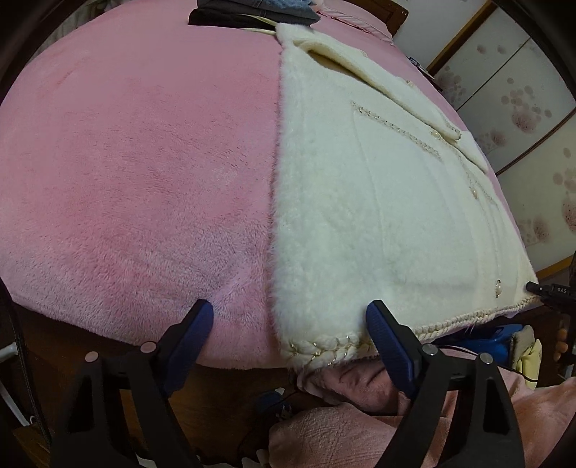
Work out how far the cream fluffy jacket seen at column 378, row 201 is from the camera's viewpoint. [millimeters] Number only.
163
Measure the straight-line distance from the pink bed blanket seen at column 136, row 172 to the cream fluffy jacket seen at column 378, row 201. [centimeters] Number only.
17.5
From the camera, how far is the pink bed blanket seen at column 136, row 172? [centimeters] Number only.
11.2
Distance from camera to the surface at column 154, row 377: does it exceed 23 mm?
yes
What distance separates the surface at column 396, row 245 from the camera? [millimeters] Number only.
152
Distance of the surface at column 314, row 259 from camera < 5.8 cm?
no
